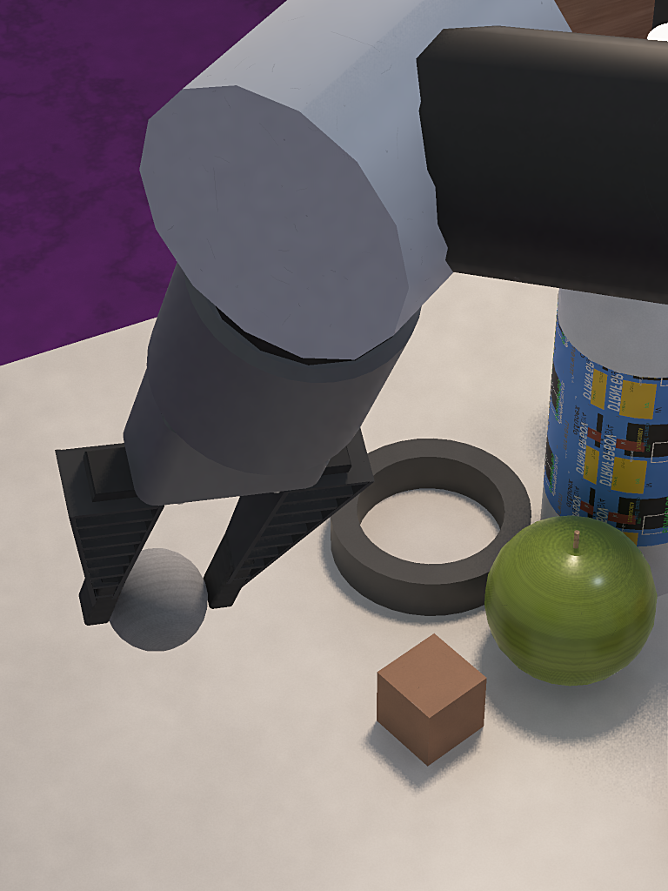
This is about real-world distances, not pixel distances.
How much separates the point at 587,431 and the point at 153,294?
1.343 meters

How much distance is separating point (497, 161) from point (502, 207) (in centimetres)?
1.2

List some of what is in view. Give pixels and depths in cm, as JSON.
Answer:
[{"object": "ball", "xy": [160, 601], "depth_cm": 89.5}]

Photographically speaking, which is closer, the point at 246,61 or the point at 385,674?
the point at 246,61

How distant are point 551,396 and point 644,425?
60mm

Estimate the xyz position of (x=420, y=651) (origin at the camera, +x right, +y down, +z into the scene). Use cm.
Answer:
(4.1, 9.8, 113.3)

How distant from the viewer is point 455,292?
1.372 m

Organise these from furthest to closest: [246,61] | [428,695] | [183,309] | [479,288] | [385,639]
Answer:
1. [479,288]
2. [385,639]
3. [428,695]
4. [183,309]
5. [246,61]

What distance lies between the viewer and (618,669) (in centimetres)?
114.0

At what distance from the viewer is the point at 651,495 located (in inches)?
45.29

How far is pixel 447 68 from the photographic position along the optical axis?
59.3 centimetres

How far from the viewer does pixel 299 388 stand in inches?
27.01

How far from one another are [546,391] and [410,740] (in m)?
0.262

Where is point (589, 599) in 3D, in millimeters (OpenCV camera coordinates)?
(120, 72, 1113)

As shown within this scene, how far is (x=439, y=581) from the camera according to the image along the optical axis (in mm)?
1182

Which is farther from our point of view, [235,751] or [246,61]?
[235,751]

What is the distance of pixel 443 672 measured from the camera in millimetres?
1124

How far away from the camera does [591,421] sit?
112.9 centimetres
